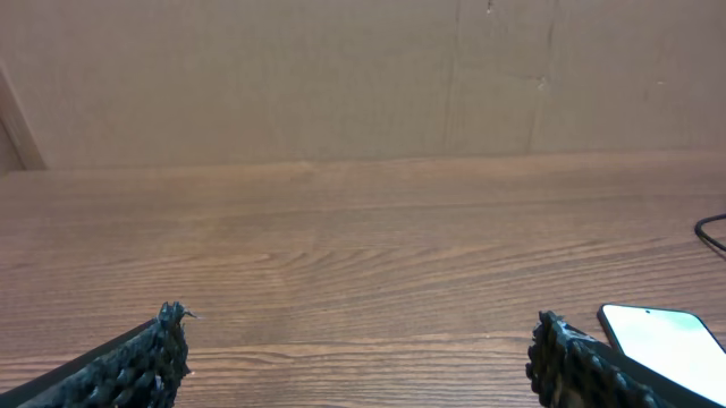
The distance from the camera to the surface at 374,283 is 0.358 m.
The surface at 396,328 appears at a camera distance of 0.311 m.
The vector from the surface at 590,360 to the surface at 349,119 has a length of 0.549 m.
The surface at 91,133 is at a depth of 0.585 m.
